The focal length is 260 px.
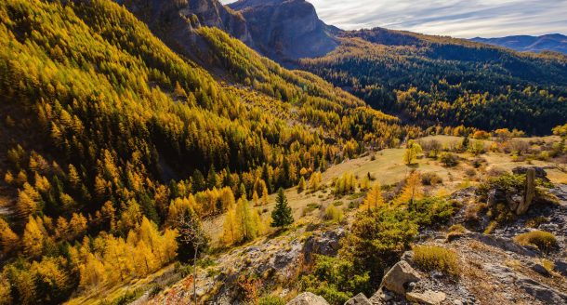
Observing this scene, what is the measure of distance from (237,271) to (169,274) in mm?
25256

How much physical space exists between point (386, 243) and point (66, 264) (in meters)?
97.0

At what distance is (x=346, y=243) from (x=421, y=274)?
34.8ft

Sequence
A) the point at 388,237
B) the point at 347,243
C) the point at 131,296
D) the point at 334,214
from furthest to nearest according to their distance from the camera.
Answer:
the point at 334,214, the point at 131,296, the point at 347,243, the point at 388,237

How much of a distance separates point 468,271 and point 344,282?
8986mm

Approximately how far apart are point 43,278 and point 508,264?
10185 centimetres

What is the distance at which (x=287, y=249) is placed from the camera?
35.7 m

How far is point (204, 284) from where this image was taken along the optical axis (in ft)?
117

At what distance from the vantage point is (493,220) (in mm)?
26812

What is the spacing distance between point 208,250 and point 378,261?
5401 centimetres

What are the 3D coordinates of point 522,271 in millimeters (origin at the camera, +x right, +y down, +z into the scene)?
(16514, 8177, 17766)

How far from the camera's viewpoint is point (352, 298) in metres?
16.0

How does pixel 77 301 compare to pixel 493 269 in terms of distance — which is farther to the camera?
pixel 77 301

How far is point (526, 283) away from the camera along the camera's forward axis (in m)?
16.4

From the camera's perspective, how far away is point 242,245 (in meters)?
59.9

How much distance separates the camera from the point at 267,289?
29.8 metres

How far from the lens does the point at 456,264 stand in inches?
717

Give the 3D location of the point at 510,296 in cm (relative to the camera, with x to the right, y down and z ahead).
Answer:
(1387, 876, 1571)

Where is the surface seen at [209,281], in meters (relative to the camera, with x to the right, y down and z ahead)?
(-10.16, 17.70, 35.41)

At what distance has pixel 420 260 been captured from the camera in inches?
744

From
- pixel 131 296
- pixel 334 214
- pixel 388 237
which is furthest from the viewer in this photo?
pixel 334 214

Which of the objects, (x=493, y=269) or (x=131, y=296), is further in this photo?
(x=131, y=296)

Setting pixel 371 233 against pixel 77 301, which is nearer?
pixel 371 233
